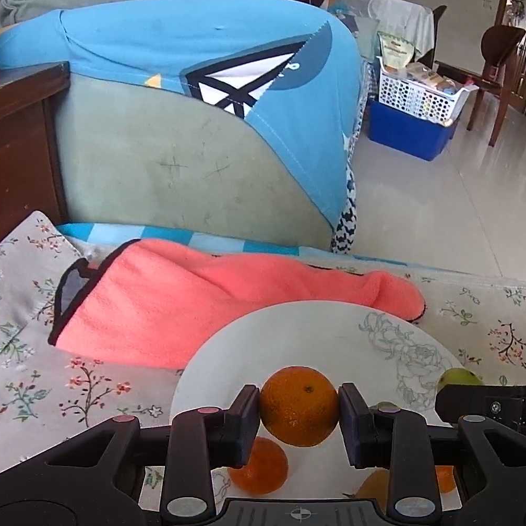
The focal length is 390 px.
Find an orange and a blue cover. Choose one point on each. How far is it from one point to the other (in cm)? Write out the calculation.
Orange: at (300, 404), depth ~ 12.9 cm
Blue cover: at (276, 62), depth ~ 28.5 cm
Difference across the image ~ 23.6 cm
Depth difference = 28.5 - 12.9 = 15.6 cm
Distance = sqrt(difference across the image**2 + depth difference**2) = sqrt(23.6**2 + 15.6**2) = 28.3 cm
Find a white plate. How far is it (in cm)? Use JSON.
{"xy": [393, 361], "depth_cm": 27.5}
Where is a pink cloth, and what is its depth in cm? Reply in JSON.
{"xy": [160, 298], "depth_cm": 26.9}
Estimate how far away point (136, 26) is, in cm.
26.9
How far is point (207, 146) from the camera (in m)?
0.342
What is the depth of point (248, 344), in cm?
26.2
